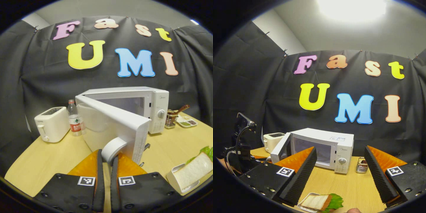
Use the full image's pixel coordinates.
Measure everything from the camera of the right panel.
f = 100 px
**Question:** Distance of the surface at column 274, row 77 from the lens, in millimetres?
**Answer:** approximately 1225 millimetres

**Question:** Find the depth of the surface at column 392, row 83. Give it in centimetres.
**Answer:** approximately 74.4 centimetres

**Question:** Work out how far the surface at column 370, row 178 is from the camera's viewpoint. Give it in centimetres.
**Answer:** approximately 34.3 centimetres

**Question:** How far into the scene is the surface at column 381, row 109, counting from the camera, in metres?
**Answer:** approximately 0.738 metres

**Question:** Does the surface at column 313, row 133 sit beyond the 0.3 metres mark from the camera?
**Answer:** yes

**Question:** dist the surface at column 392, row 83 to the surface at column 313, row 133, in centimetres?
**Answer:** approximately 94.0 centimetres

